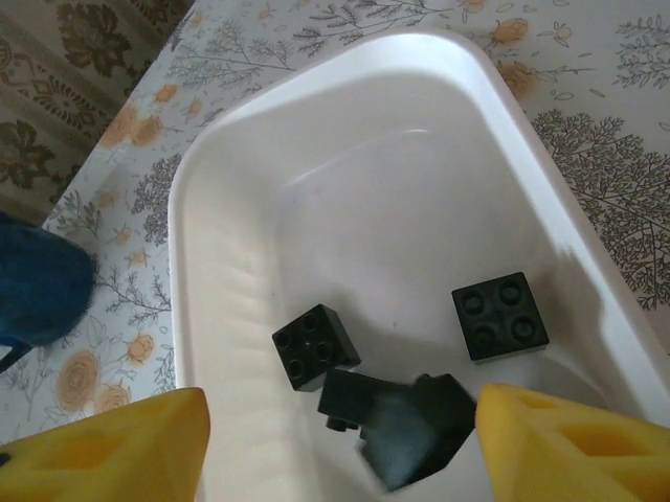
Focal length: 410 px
The displacement from the fingertips to the white tray near [210, 168] in the end-effector frame is 0.069 meters left, 0.018 meters up and 0.150 meters forward.
The lateral move that lines the hand up with the dark blue cup near [37, 294] is 0.197 meters left.
